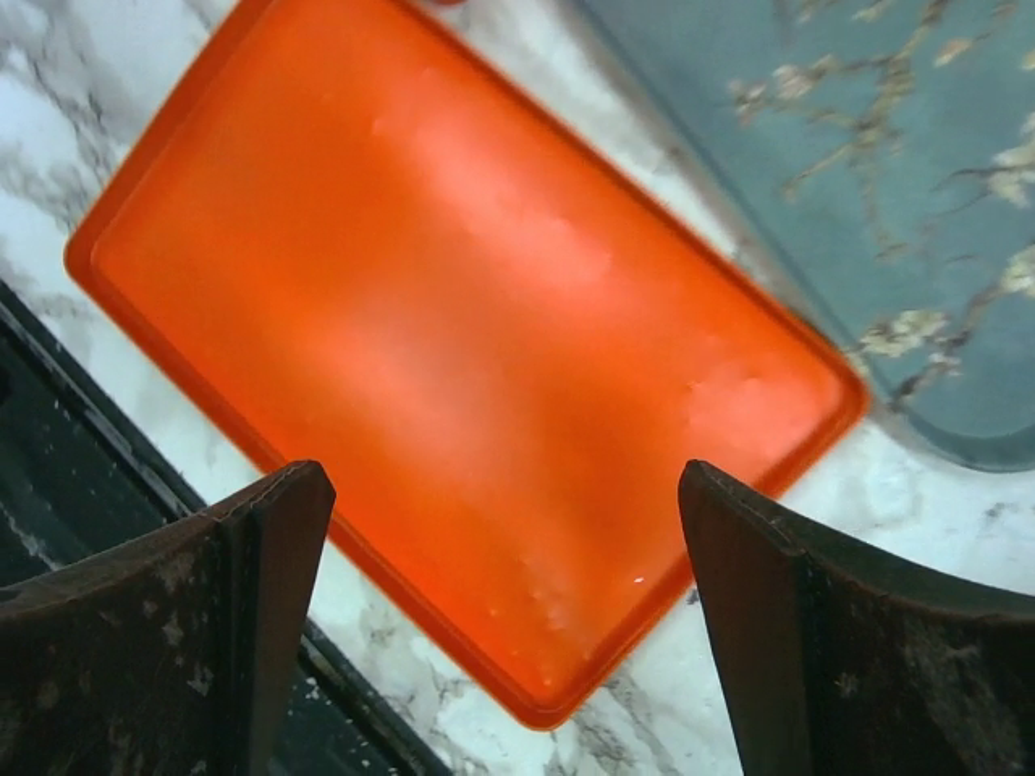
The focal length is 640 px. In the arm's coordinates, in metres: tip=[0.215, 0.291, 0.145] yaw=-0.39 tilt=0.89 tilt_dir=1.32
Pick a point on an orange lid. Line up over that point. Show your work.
Orange lid: pixel (400, 283)
Where the gripper would land: (561, 441)
Offset right in the image: about -0.071 m
Offset up in the image: about 0.071 m
Image right, in the arm's axes = (cos(yaw), sin(yaw)) = (cos(-0.39), sin(-0.39)) = (0.925, -0.380)
Image up, in the arm's axes = (-sin(yaw), cos(yaw)) = (0.380, 0.925)
Move = offset right * image right + offset up * image up = -0.071 * (0.925, -0.380) + 0.071 * (0.380, 0.925) = (-0.039, 0.093) m
Target = tip + move = (0.215, 0.291) + (-0.039, 0.093) = (0.176, 0.384) m
Length of the move = sqrt((-0.039)^2 + 0.093^2) = 0.101 m
Lined up to begin with (within 0.02 m)? 0.101 >= 0.02, so no
